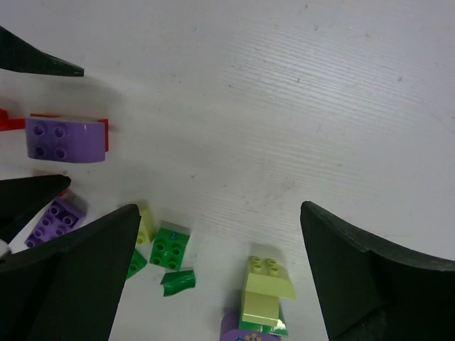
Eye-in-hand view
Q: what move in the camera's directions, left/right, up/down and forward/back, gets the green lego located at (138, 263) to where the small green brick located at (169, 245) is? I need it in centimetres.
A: right: 3.6, then up: 2.3, then back: 1.8
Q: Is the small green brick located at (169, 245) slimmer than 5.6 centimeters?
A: yes
